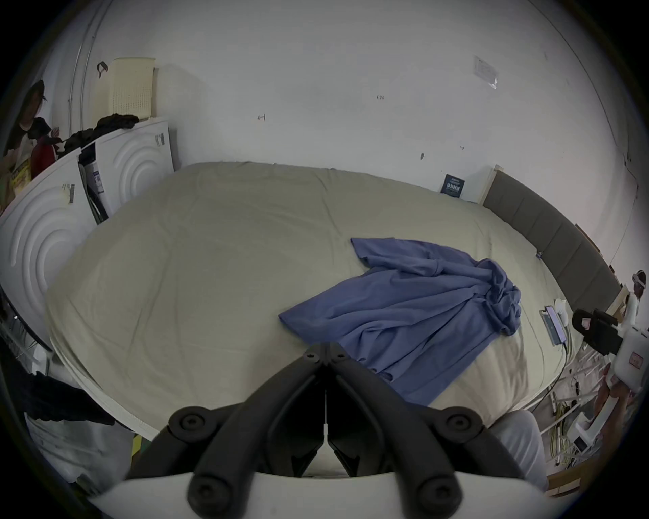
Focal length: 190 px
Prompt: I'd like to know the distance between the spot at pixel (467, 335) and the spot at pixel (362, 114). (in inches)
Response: 43.5in

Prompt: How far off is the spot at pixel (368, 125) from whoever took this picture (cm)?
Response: 88.9cm

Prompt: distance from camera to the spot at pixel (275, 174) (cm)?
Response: 78.4cm

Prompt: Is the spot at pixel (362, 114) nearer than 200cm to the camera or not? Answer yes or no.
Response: yes

